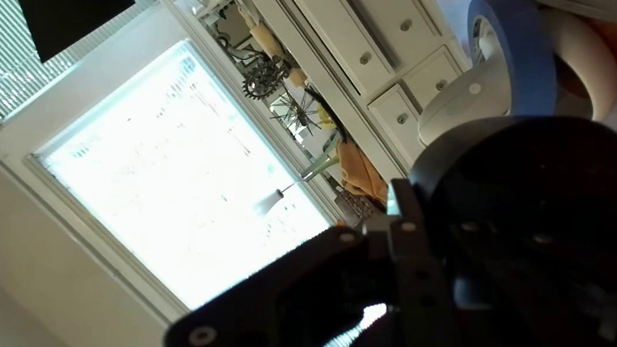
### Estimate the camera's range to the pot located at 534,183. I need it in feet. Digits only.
0.6

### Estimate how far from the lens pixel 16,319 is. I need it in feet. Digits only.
6.0

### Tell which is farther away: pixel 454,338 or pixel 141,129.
pixel 141,129

